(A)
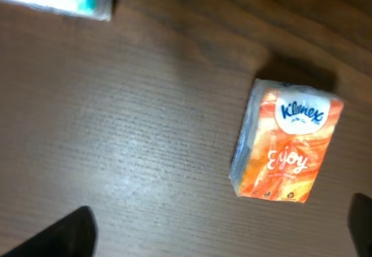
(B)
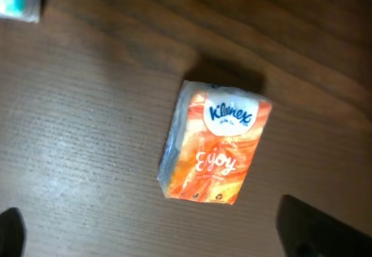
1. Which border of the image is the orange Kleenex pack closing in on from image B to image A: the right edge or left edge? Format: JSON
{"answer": "right edge"}
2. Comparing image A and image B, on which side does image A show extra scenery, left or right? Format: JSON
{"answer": "left"}
